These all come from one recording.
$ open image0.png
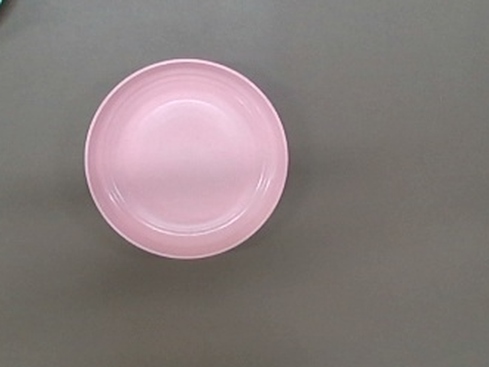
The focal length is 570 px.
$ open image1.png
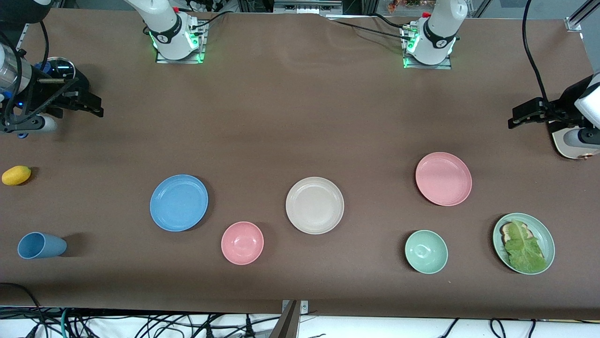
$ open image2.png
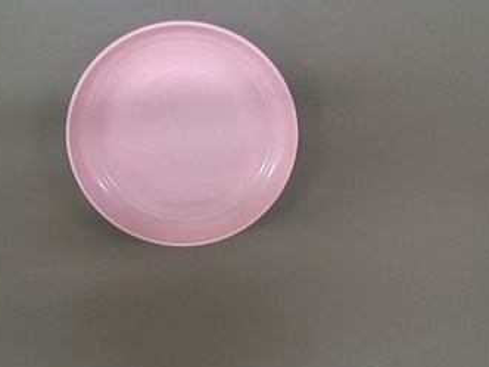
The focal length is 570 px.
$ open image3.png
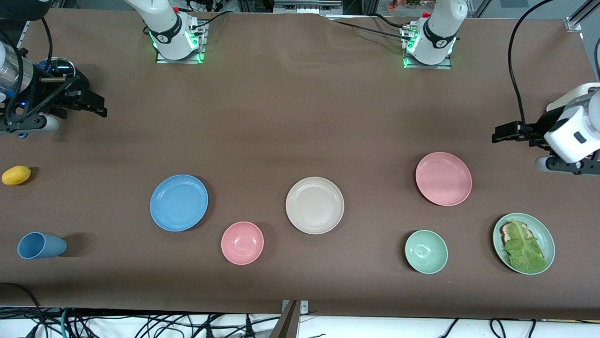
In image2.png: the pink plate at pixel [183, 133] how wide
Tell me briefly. I'd put it at 19.9 cm.
